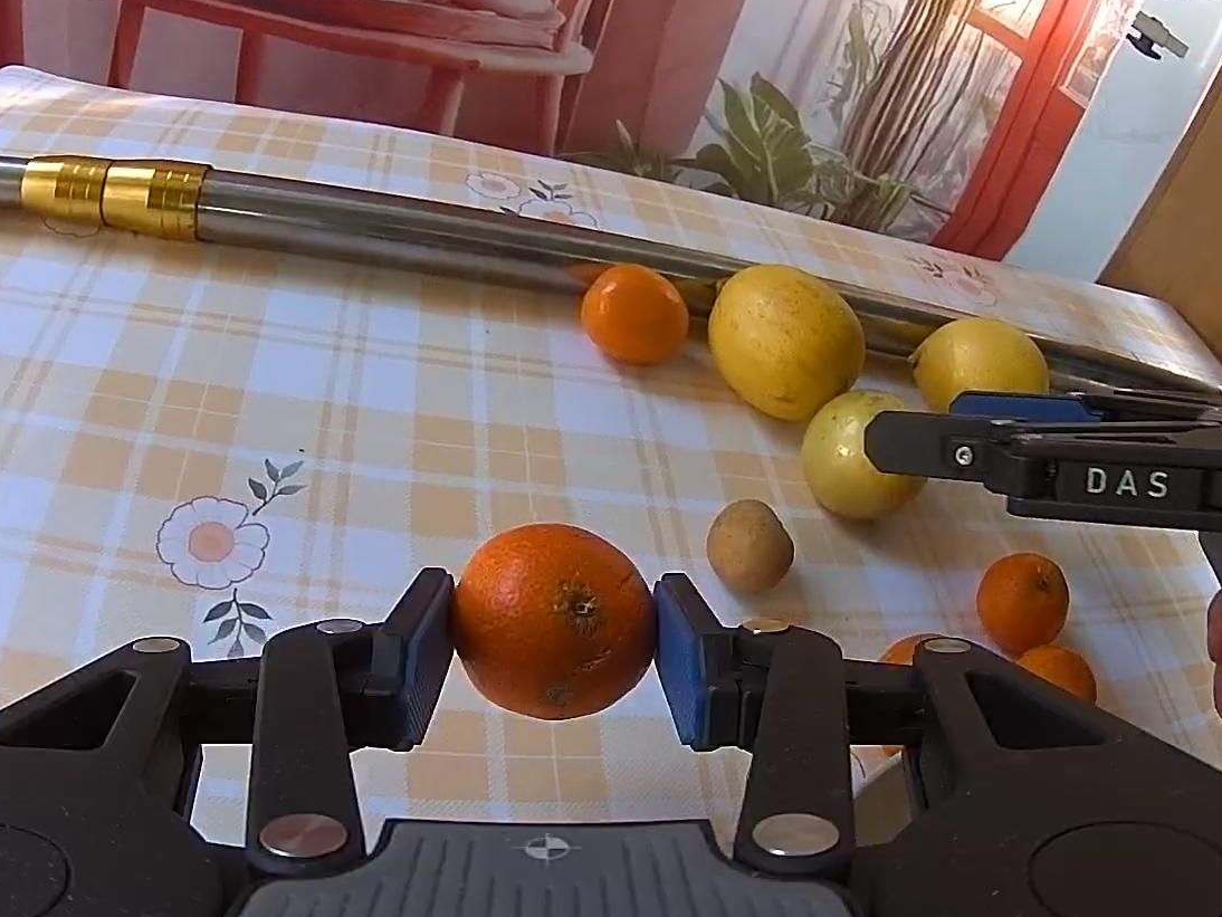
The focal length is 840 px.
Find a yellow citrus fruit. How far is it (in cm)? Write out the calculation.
Pixel: (784, 338)
Edge pixels: (726, 283), (837, 393)
Apparent size = √((837 − 726)² + (393 − 283)²) = 156 px
Real size ≈ 5.7 cm
Distance from the camera = focal length × real size ÷ apparent size = 840 × 5.7 ÷ 156 = 30.7 cm
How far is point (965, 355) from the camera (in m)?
0.317
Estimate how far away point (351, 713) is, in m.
0.098
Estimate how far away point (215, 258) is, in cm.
30.0
